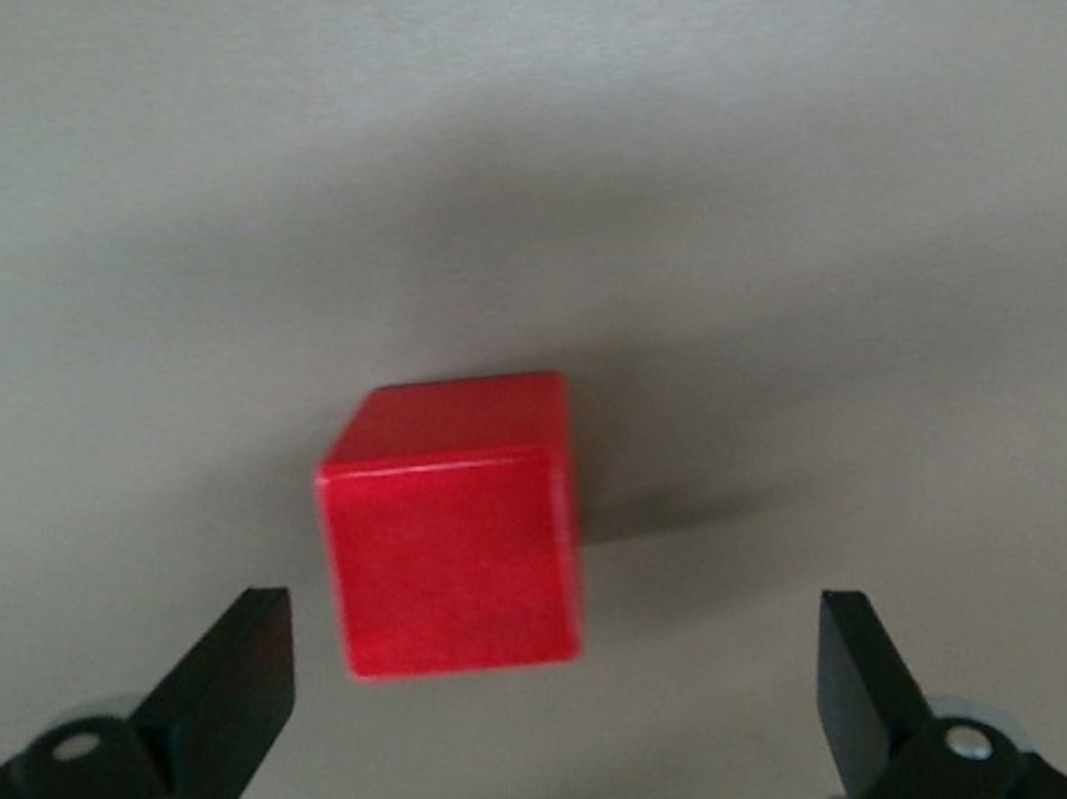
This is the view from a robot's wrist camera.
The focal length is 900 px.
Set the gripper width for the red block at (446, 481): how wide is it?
5.4 cm.
